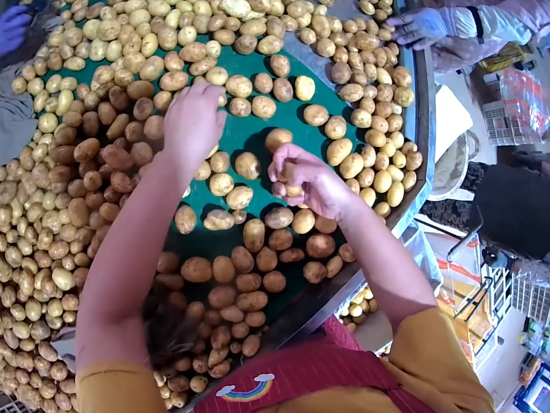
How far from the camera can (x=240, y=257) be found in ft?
1.40

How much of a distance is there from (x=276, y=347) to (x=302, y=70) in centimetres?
53.1

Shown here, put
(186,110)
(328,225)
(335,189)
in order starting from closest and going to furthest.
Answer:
(186,110) → (335,189) → (328,225)

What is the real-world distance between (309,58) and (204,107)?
300 mm

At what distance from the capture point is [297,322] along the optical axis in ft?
1.58

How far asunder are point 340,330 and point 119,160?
56.3cm

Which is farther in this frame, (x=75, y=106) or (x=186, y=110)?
(x=75, y=106)

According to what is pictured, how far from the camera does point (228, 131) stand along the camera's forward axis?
1.470 feet

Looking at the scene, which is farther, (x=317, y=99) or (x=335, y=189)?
(x=317, y=99)

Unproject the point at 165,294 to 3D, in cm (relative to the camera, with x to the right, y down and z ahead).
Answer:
(-18.3, 15.1, 39.1)

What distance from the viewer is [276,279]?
45.3cm

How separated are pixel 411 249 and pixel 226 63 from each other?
686 millimetres

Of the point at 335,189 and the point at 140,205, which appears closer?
the point at 140,205

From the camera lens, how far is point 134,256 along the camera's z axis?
0.26 meters

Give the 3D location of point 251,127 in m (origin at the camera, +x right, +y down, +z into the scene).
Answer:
(-0.039, -0.143, 0.452)

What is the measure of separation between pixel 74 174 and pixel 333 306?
0.52 m

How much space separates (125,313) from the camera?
23.5 centimetres

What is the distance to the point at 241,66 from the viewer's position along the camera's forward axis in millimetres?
440

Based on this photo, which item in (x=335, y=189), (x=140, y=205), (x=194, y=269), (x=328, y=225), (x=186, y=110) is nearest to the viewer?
(x=140, y=205)

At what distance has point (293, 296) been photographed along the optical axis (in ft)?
1.62

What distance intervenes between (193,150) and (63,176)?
273mm

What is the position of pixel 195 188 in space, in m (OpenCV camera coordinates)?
(-0.138, -0.033, 0.436)

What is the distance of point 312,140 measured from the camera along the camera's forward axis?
0.48 meters
